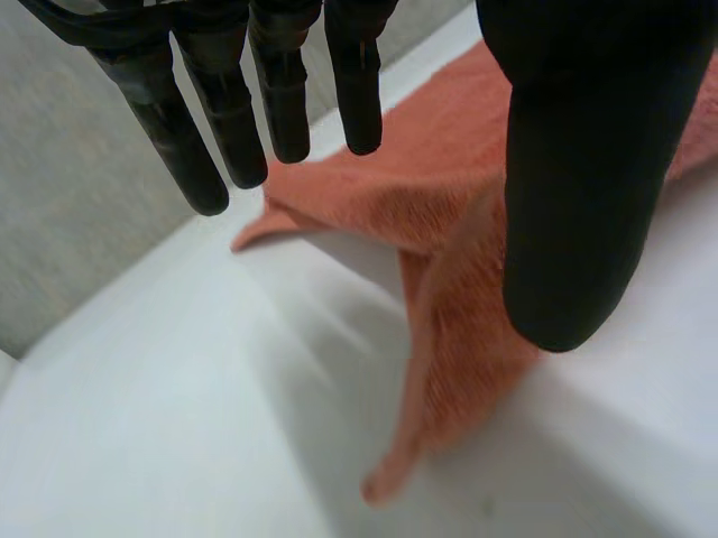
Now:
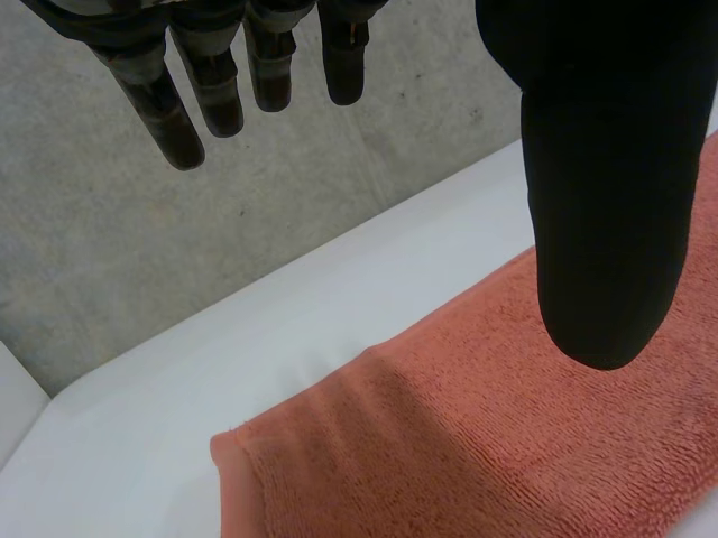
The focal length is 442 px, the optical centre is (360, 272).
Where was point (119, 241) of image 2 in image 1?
[49, 182]
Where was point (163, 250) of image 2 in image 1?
[101, 185]
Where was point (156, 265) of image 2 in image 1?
[98, 203]
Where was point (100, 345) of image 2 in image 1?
[58, 299]
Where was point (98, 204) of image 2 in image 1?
[11, 143]
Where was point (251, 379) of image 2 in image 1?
[227, 285]
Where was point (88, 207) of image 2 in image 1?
[0, 148]
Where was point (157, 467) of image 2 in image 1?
[148, 384]
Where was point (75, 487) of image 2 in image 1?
[67, 424]
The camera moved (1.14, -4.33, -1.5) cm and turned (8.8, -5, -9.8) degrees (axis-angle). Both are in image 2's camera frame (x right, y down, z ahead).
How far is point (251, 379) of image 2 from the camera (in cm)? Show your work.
Match in image 1: (227, 285)
Lens distortion: small
Without the rotation = (227, 285) rotated by (-8.8, 5, 9.8) degrees = (261, 333)
Disparity in y = 333 - 379 = -46 px
Pixels from centre = 333 - 272 = 61 px
Depth = (focal length * move down - pixels from centre * move ahead) / disparity = (442 * (-4.33) - 61 * (-1.5)) / (-46) = (-1913.86 - (-91.5)) / (-46) = -1822.36 / (-46) = 39.6 cm
